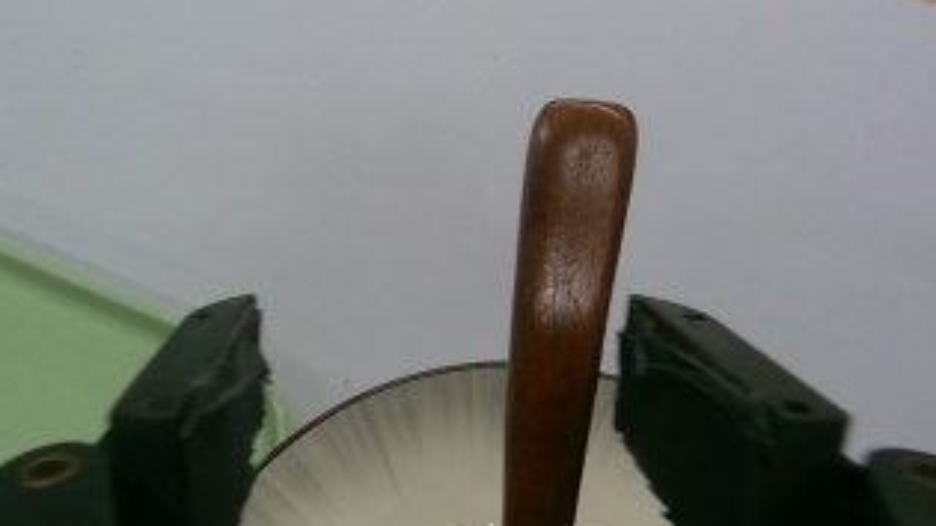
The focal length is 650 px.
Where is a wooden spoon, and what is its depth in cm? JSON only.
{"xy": [580, 158], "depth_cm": 9.5}
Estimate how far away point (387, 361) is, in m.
0.207
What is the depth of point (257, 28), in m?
0.268
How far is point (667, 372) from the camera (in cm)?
8.5
